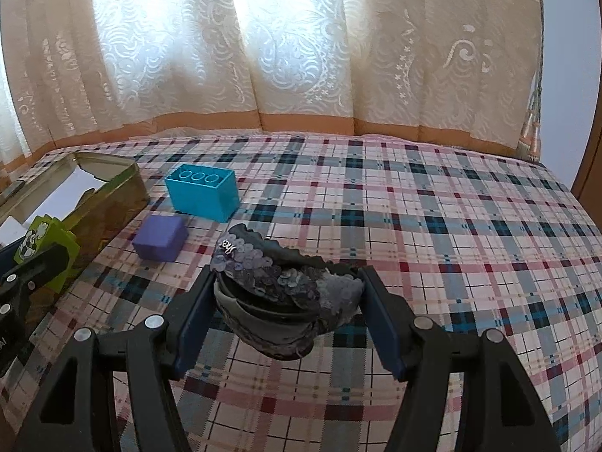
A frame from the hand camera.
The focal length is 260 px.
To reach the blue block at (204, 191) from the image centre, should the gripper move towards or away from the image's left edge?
Towards.

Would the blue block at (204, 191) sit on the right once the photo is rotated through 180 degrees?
Yes.

